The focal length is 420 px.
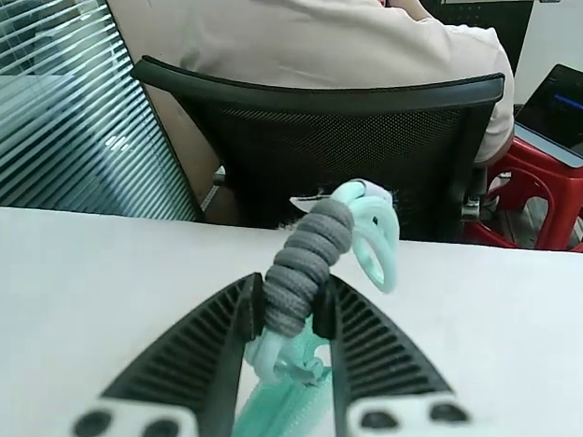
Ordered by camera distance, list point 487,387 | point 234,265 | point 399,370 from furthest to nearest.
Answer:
point 234,265 > point 487,387 > point 399,370

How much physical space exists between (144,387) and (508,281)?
1.513 feet

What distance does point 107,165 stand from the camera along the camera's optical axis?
1.167 metres

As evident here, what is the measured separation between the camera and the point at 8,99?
35.09 inches

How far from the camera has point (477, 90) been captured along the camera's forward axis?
47.4cm

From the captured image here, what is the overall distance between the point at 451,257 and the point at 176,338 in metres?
0.448

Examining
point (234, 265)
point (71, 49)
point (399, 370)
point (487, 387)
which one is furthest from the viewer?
point (71, 49)

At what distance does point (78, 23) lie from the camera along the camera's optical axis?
1.018 m

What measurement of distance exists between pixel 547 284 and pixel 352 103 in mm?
294

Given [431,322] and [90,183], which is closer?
[431,322]

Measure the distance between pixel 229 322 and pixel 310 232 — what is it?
0.139ft

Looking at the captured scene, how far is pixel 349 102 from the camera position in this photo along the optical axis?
49.2 cm

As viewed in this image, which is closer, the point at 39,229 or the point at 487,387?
the point at 487,387

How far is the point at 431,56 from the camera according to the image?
0.498 meters

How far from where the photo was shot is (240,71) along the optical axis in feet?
1.832

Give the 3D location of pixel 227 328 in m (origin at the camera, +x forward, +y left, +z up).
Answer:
(0.107, 0.016, -0.028)

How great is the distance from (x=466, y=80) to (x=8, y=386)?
59.9 centimetres

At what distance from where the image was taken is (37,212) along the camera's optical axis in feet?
2.208

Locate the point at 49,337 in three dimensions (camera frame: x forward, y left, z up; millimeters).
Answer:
(491, 276, -136)

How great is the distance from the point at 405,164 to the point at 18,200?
32.28 inches

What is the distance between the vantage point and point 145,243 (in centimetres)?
58.5

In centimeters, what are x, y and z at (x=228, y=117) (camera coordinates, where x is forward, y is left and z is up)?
(59.4, 8.8, 14.2)
